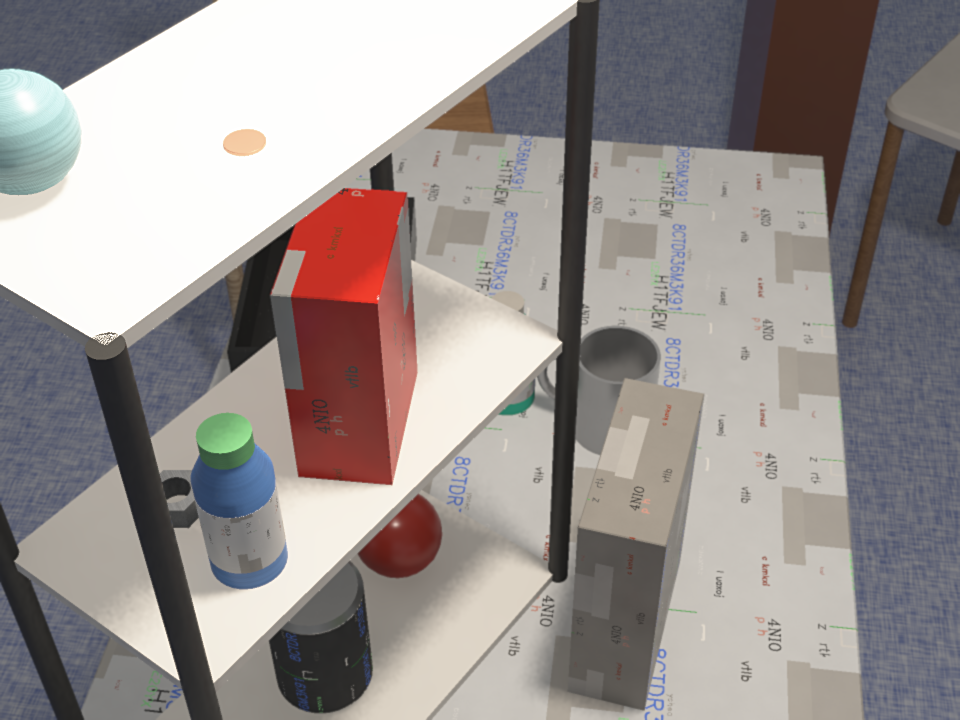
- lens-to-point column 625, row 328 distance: 121.6 cm.
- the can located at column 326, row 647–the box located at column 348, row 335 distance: 30.1 cm.
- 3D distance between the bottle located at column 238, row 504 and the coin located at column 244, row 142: 20.1 cm.
